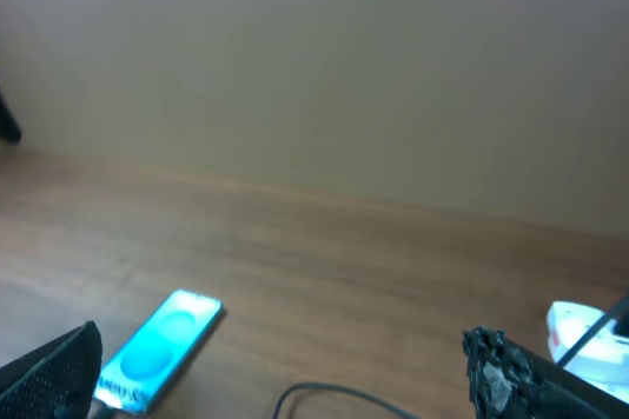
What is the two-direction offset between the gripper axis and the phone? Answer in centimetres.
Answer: left: 13.5 cm, then down: 22.2 cm
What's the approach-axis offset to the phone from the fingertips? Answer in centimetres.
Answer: 20.4 cm
